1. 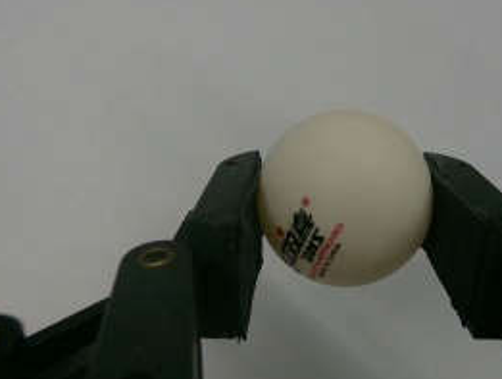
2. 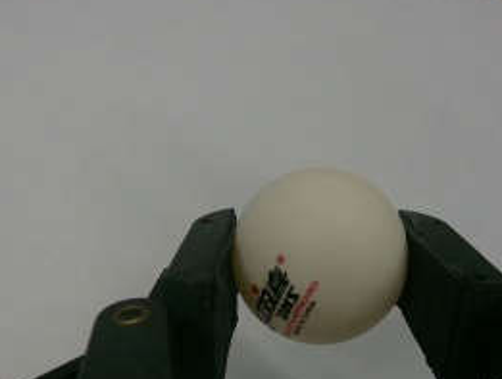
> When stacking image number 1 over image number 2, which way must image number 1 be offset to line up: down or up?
down
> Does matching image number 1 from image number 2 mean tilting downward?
yes
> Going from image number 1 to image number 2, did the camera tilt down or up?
up
